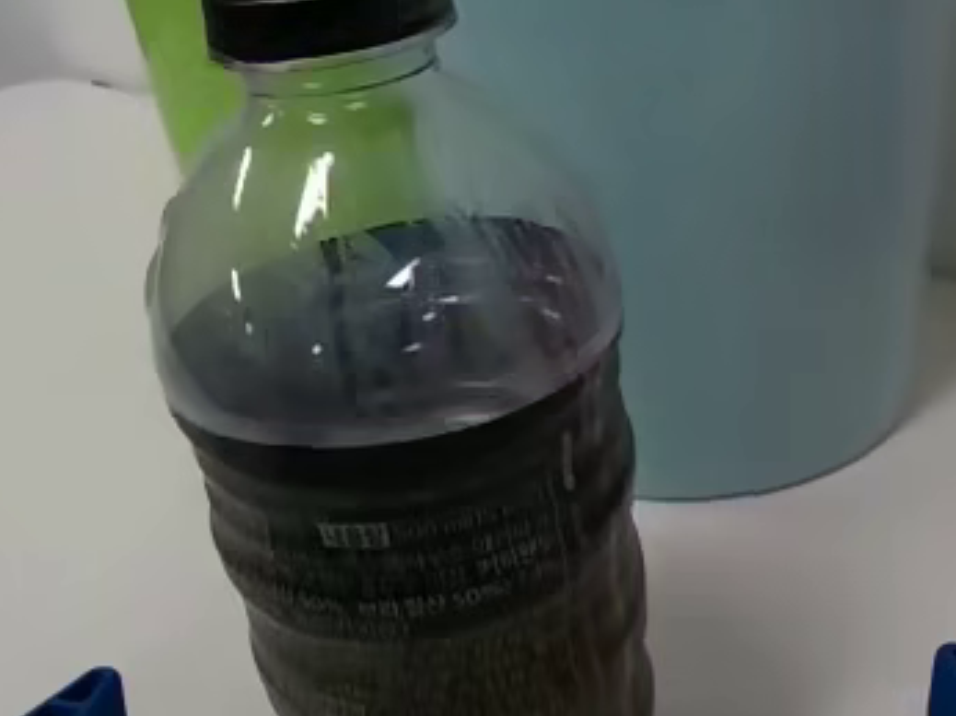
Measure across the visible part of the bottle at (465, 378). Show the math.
Actual size: about 6.1 cm
Edge pixels: (202, 467), (619, 327)
Apparent size = sqrt((619 - 202)^2 + (467 - 327)^2) = 440 px
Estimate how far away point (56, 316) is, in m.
0.460
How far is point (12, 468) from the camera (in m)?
0.360
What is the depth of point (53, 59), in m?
0.801
